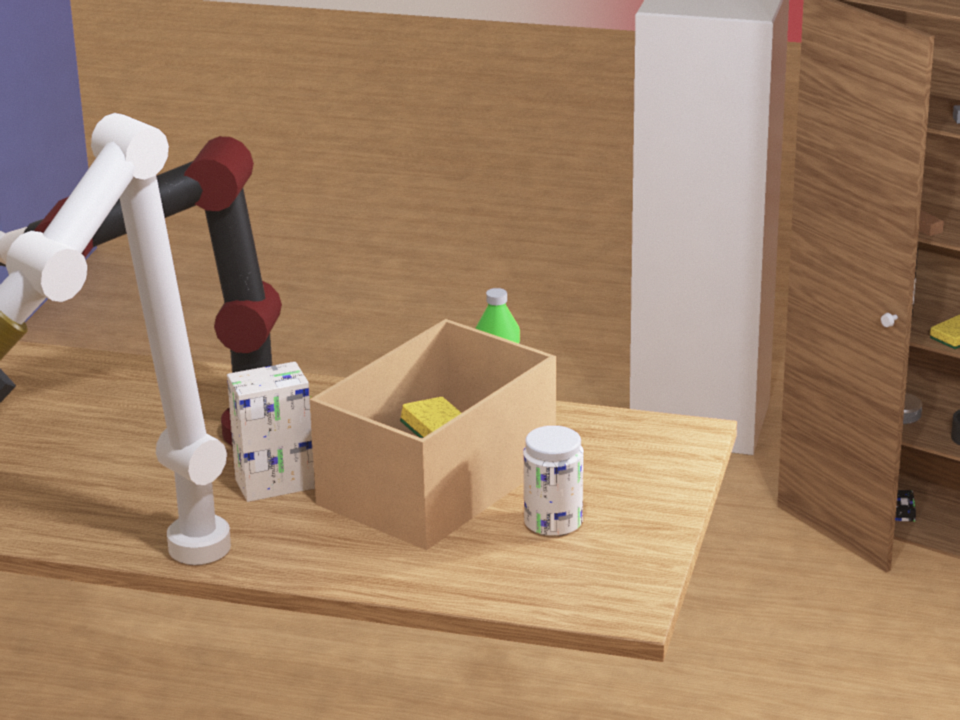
**Report the depth value at the jar seen at (553, 481). (in m)**
3.01 m

**What's the spatial distance between the jar seen at (553, 481) and the box seen at (271, 431), in m?**
0.41 m

**What's the camera's distance to point (578, 476), in m?**
3.03 m

**Camera distance of the box seen at (271, 431), in m?**
3.12 m

**When you look at this picture and think about how far things are from the camera, which would you say is nearer, point (221, 183) or point (354, 51)?**
Point (221, 183)

**distance point (354, 51) and point (219, 470)
(in m)**
4.68 m

**Distance between point (724, 715) and point (361, 354) please
(in m)**
1.68 m

